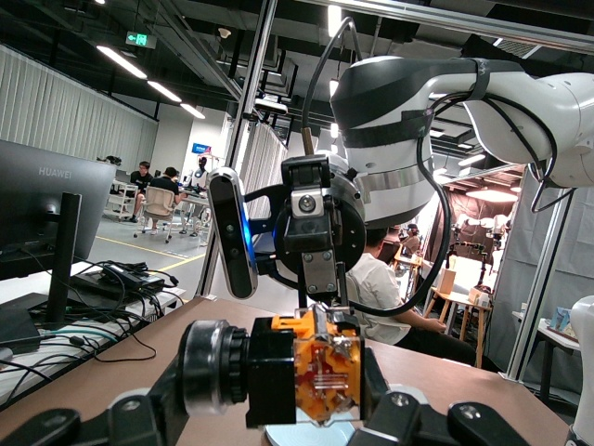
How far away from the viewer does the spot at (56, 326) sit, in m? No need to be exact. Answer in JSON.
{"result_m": 0.87}
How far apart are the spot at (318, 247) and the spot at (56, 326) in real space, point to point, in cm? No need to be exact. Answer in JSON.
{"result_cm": 92}
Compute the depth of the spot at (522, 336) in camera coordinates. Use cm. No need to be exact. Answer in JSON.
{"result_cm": 137}
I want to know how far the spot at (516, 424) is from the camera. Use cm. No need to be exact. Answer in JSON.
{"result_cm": 97}
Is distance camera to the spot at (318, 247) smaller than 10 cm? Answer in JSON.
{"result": false}
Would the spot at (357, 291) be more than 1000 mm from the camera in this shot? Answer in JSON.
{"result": true}
